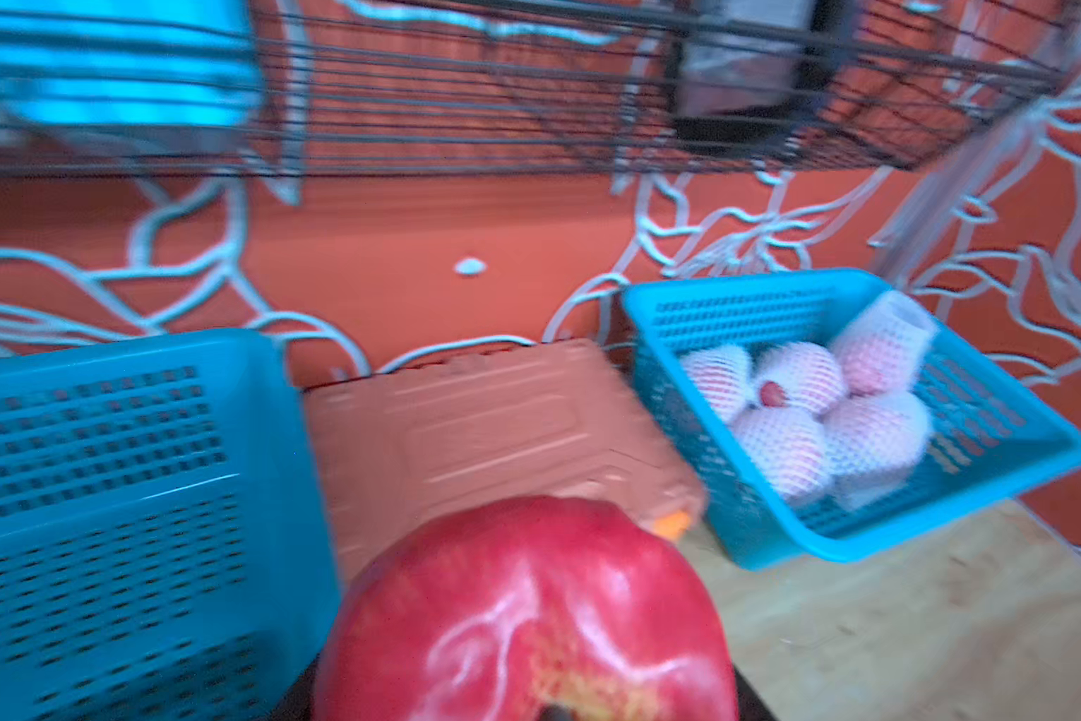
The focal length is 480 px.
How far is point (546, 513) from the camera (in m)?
0.07
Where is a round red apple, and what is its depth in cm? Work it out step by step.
Position in the image: (526, 693)
Edge pixels: (320, 662), (731, 662)
Span in the image = 731 - 320 = 411 px
Real span: about 5.9 cm
Depth = focal length * real span / span in the image = 480 * 5.9 / 411 = 6.9 cm
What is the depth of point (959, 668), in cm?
36.0
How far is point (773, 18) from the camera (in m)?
0.18
